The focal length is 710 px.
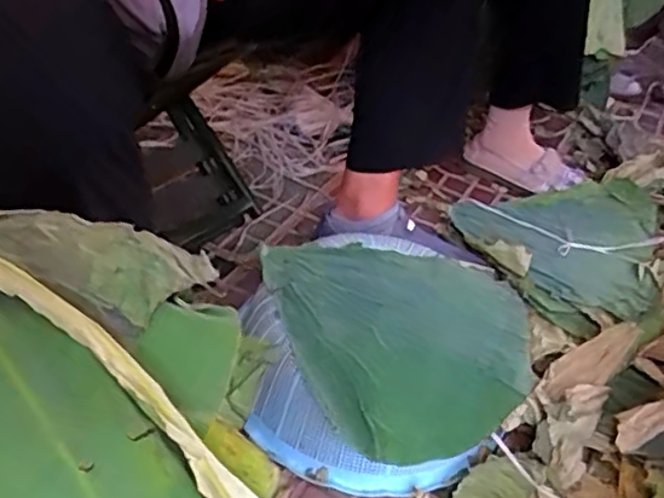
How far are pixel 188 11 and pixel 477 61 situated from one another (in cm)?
78.7

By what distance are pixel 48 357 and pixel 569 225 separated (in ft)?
3.216

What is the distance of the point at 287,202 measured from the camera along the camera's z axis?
1194 mm

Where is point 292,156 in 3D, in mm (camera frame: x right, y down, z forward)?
(-74, -172, 1319)

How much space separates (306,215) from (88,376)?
912 mm

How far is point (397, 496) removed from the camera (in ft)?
2.475

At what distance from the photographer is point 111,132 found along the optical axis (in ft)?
1.736

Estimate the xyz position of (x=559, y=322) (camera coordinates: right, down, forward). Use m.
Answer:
(0.309, 0.099, 0.959)

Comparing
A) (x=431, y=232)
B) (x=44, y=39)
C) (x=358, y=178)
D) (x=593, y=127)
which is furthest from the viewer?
(x=593, y=127)

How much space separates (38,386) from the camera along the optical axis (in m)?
0.263

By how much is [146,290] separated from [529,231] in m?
0.910

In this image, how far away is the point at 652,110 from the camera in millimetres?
1543

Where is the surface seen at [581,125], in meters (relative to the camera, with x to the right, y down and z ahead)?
(0.521, -0.259, 1.474)

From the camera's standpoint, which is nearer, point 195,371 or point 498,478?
point 195,371

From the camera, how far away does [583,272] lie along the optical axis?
3.386 feet

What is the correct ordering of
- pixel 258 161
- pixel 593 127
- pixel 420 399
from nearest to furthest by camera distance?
1. pixel 420 399
2. pixel 258 161
3. pixel 593 127

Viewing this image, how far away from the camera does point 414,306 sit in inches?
31.69

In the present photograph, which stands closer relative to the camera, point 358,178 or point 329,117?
point 358,178

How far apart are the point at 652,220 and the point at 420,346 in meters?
0.599

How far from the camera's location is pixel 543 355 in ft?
2.859

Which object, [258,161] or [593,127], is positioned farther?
[593,127]

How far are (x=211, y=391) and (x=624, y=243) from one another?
939mm

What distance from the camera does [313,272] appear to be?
2.783 feet
